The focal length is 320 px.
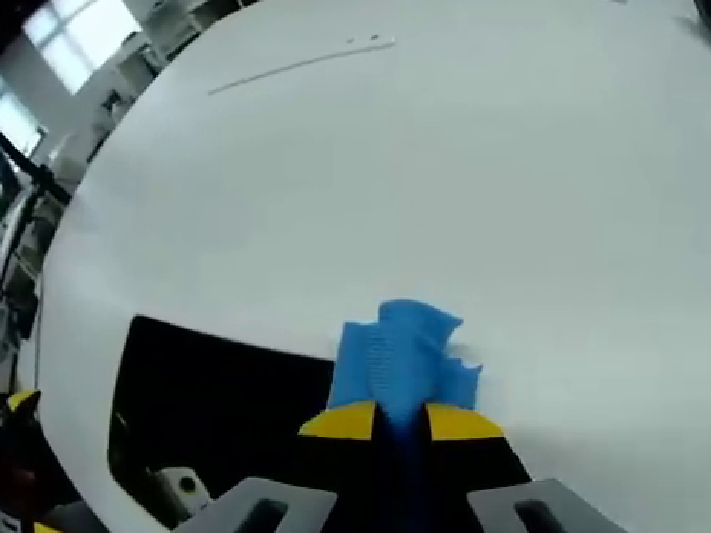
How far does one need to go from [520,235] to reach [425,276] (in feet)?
0.200

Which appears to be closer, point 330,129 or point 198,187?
point 330,129

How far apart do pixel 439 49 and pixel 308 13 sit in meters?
0.386

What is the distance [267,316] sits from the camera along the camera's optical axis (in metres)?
0.201

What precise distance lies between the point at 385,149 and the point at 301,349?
6.11 inches

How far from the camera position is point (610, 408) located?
0.111 meters

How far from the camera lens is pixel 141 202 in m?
0.340

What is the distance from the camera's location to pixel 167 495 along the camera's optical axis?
160mm

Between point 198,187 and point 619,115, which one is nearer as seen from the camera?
point 619,115

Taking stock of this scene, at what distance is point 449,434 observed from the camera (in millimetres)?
82

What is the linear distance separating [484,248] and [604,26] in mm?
394

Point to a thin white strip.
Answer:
(299, 63)

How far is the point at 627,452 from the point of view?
3.79 inches

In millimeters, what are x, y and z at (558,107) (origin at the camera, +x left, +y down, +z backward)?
(-160, -128, -198)

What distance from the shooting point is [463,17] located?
0.307m

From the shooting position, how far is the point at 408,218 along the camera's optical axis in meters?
0.197

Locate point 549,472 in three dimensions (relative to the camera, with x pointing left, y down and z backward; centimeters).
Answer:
(-8.9, 10.0, -11.0)

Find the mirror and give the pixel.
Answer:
(213, 398)

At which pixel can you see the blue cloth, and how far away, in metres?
(397, 353), 0.111 metres

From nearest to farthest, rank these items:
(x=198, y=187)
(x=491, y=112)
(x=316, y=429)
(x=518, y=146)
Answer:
(x=316, y=429)
(x=518, y=146)
(x=491, y=112)
(x=198, y=187)
